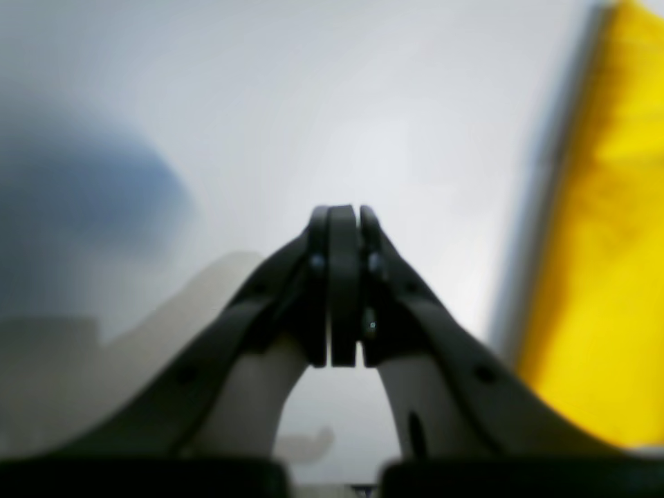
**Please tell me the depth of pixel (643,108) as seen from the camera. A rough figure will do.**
0.20 m

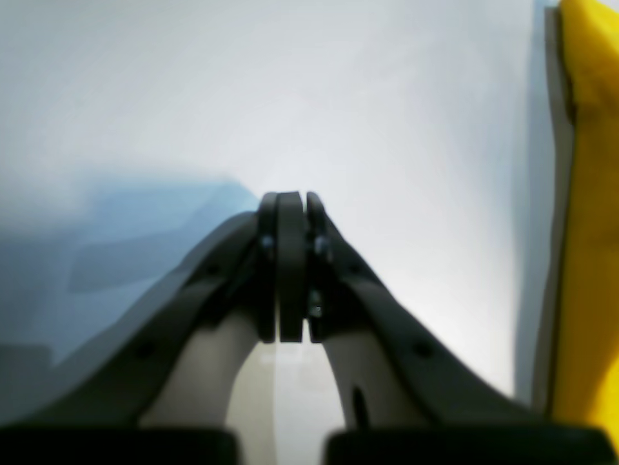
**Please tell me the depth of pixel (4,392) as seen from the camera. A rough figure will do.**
0.09 m

